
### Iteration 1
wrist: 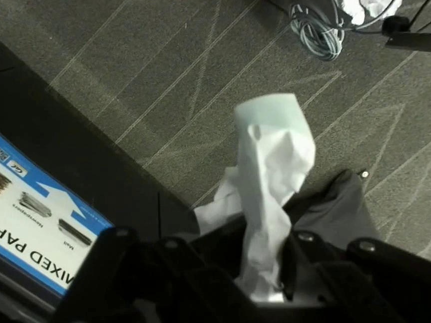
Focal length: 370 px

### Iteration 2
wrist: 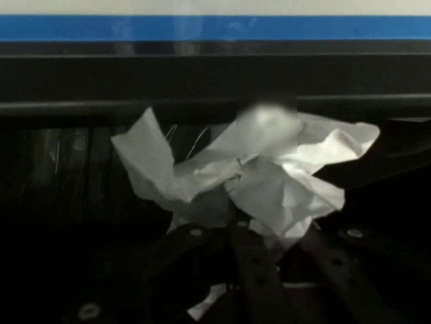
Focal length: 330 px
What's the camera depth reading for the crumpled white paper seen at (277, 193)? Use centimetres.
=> 13.3
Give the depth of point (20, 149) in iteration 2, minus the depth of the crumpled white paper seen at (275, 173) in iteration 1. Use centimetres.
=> 19.7
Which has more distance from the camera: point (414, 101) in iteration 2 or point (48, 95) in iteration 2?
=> point (414, 101) in iteration 2
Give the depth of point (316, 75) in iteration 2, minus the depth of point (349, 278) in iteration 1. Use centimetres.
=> 2.5
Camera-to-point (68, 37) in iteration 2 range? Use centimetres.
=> 11.3
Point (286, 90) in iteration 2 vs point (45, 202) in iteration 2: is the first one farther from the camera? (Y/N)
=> N.
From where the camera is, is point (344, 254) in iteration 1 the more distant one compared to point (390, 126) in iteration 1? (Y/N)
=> N.
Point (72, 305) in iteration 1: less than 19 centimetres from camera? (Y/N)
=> Y.
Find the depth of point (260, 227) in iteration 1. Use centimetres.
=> 12.8
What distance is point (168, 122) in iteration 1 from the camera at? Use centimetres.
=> 101.8
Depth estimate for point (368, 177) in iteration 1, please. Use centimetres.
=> 118.8
